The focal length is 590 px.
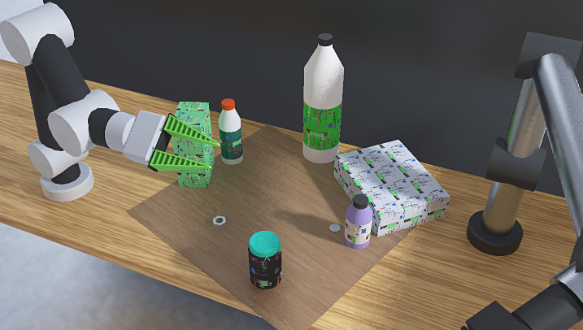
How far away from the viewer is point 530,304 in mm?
696

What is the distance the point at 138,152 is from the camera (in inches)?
37.66

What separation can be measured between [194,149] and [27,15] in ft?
1.393

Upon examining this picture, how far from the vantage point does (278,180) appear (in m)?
1.373

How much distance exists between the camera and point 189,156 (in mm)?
1296

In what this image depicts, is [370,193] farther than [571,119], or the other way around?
[370,193]

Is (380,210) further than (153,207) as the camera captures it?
No

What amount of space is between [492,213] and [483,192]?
0.625 ft

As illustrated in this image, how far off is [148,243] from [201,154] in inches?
8.81

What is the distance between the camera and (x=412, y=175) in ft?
4.233

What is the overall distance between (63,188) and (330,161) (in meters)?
0.616

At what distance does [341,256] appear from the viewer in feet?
3.897

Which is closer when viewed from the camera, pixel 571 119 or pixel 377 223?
pixel 571 119

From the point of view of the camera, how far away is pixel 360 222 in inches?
45.48

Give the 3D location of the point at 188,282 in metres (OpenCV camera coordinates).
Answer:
(-0.200, 0.228, 1.137)

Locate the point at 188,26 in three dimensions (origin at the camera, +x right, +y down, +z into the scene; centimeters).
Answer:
(-31.6, -42.4, 180.0)

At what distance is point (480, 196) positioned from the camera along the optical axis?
52.47 inches
